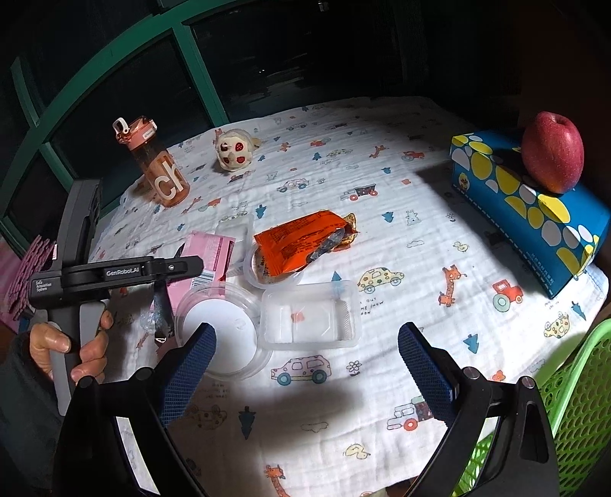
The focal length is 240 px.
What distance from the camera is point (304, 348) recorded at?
8.24 inches

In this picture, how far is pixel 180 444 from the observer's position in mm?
161

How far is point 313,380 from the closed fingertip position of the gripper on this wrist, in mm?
90

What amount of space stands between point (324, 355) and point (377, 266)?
0.109 meters

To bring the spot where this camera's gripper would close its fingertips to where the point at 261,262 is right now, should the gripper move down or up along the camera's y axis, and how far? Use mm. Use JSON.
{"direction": "up", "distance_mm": 34}

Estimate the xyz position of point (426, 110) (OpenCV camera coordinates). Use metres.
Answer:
(0.329, -0.407, 0.481)

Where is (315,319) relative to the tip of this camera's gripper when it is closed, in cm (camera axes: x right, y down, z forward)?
(0.9, 2.1, 9.7)

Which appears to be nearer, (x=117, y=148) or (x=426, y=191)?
(x=426, y=191)

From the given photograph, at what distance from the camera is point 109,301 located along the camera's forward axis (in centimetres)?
32.7

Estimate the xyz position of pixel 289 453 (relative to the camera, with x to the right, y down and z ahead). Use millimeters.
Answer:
(-13, 160, 147)

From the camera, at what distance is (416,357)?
0.088 metres

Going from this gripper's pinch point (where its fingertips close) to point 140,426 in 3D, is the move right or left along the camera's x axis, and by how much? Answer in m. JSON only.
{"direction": "left", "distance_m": 0.049}

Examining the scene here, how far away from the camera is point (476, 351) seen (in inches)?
6.14

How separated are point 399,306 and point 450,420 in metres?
0.162

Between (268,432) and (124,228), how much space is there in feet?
1.941

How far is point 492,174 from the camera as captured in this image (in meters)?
0.189

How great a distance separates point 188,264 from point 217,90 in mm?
558

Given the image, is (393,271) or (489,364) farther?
(393,271)

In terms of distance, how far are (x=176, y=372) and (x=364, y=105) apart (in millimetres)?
700

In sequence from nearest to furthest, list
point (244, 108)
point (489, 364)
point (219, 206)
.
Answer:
point (489, 364), point (219, 206), point (244, 108)

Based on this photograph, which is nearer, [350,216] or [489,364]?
[489,364]

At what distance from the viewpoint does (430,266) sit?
226 mm

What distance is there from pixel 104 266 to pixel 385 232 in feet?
0.936

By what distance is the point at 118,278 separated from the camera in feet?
0.443

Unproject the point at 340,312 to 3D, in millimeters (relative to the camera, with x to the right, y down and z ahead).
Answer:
(34, 51, 223)

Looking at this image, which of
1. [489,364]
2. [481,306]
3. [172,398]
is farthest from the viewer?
[481,306]

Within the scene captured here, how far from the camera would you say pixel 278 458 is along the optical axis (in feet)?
0.475
